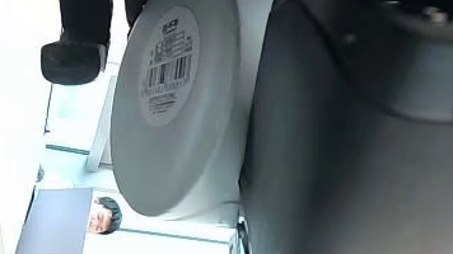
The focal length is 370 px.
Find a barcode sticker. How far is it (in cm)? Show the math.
Position in the image: (171, 57)
Endpoints: (160, 124), (178, 6)
Apparent span = √((178 - 160)² + (124 - 6)²) = 119 px
True span ≈ 3.0 cm
Distance = focal length · true span / apparent span = 370 · 3.0 / 119 = 9.3 cm
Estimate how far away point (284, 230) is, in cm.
6.2
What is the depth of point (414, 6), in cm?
4.8
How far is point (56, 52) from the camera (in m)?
0.12
